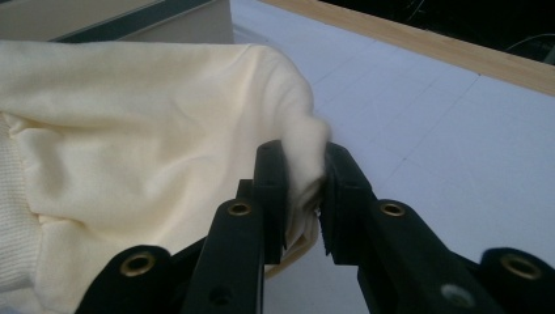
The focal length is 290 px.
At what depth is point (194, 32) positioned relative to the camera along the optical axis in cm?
28.7

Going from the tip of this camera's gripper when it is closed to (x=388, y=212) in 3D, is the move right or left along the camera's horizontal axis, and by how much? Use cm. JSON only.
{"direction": "right", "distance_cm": 1.8}

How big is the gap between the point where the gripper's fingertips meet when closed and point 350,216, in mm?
39

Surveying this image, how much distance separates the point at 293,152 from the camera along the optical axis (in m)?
0.099

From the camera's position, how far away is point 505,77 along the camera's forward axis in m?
0.315

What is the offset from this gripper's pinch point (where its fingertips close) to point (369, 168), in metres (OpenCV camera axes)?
(0.063, 0.002, 0.109)

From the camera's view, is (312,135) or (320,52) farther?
(320,52)

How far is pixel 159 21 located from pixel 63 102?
0.412 ft

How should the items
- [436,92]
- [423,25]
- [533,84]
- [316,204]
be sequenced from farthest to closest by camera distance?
1. [423,25]
2. [533,84]
3. [436,92]
4. [316,204]

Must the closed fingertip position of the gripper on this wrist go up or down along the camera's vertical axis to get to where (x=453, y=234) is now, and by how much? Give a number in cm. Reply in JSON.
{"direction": "down", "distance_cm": 4.3}

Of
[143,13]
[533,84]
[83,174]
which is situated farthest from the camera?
[533,84]

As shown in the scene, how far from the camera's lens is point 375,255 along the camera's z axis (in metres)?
0.066

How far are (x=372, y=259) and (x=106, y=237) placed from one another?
0.149 m

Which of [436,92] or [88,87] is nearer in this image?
[88,87]

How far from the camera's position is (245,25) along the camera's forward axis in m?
0.407

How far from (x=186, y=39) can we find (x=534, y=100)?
0.335 meters

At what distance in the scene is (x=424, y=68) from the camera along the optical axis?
0.303 meters

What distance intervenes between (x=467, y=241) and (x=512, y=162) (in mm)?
85

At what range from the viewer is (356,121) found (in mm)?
257

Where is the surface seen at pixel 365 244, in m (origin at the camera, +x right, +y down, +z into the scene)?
(0.023, 0.022, 0.072)

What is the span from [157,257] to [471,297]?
0.059m

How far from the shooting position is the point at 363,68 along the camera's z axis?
0.313 m

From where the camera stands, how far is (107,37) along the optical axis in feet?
0.759

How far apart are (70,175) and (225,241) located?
5.96 inches

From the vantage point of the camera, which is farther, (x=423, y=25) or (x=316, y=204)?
(x=423, y=25)

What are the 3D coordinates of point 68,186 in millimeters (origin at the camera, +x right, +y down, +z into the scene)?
(-119, 17, 161)

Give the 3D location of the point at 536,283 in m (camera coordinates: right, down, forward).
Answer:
(0.048, 0.023, 0.052)
